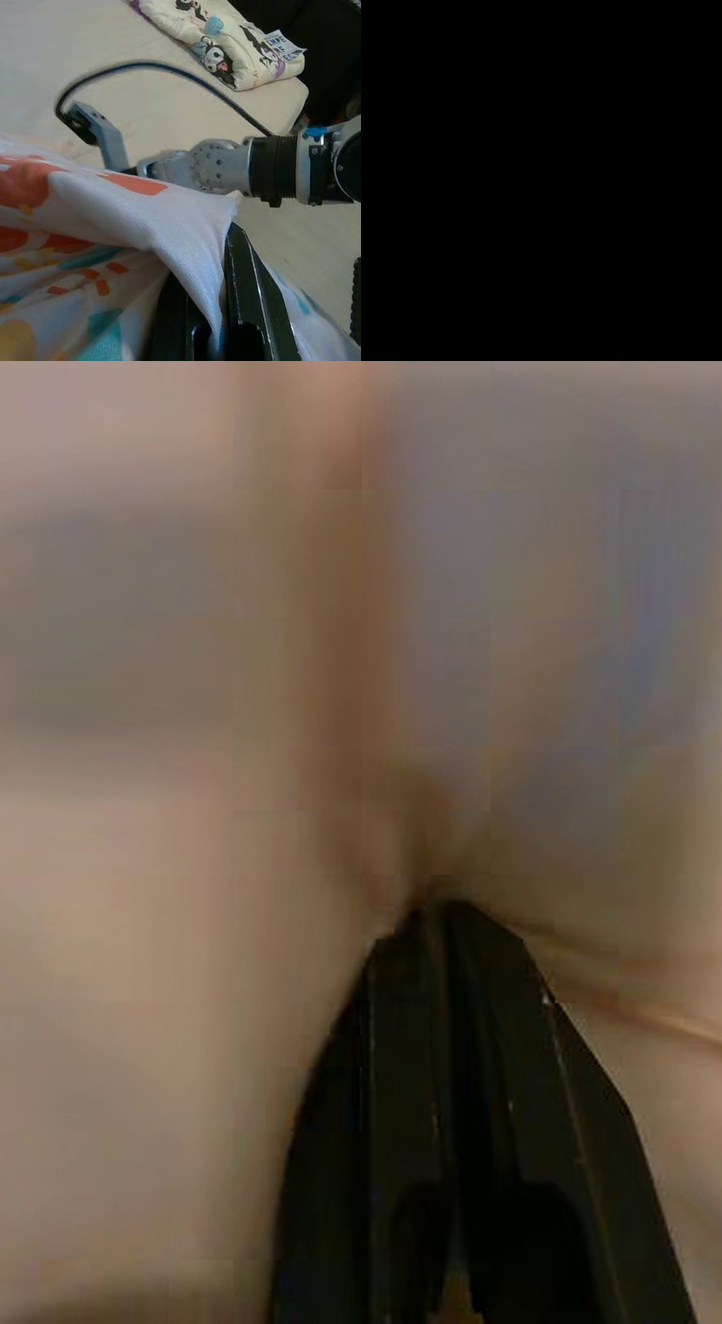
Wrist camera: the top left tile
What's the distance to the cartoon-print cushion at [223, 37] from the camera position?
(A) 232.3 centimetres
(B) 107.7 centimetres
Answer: B
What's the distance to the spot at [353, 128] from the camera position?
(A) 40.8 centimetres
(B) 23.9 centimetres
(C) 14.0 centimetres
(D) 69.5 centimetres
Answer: B
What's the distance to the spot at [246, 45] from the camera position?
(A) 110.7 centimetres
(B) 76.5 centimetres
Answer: A
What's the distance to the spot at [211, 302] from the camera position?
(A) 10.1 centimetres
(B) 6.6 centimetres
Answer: B
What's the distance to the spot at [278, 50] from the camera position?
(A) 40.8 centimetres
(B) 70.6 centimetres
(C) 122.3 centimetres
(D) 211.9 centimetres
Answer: C
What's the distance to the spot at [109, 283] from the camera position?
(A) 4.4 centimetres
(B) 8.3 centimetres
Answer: B
